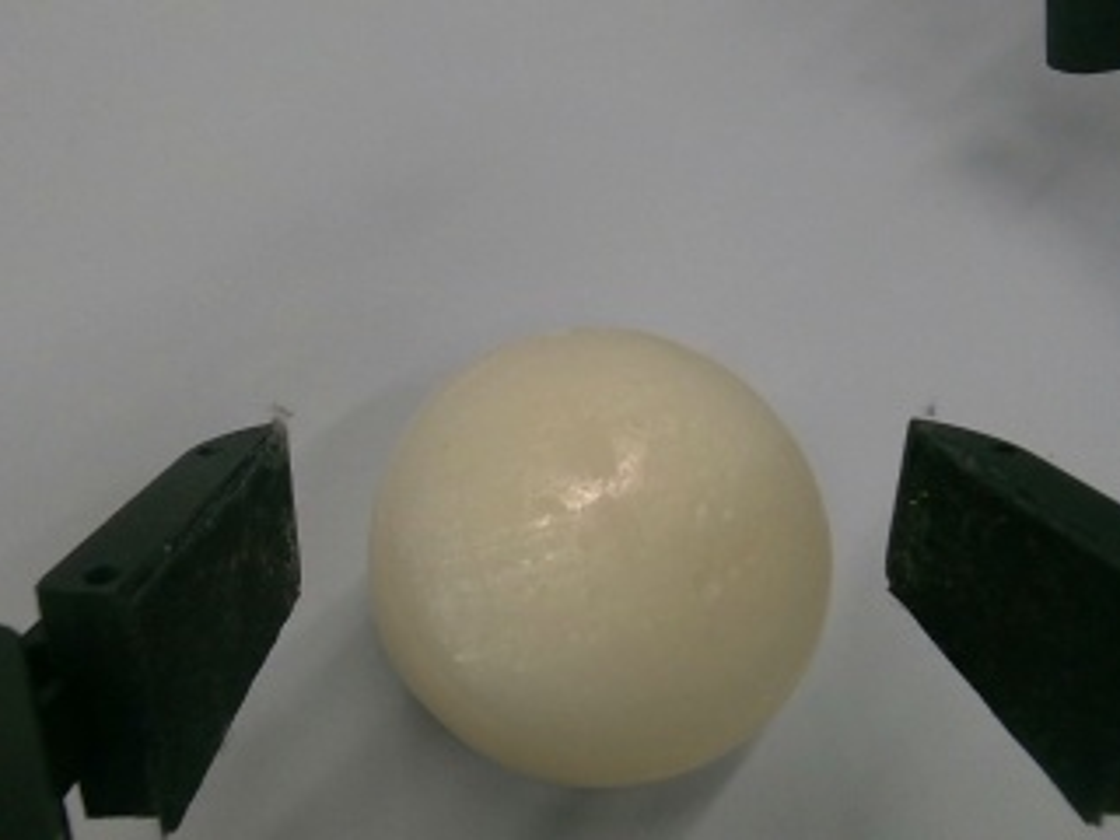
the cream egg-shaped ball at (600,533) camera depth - 101mm
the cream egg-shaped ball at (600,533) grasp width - 63mm
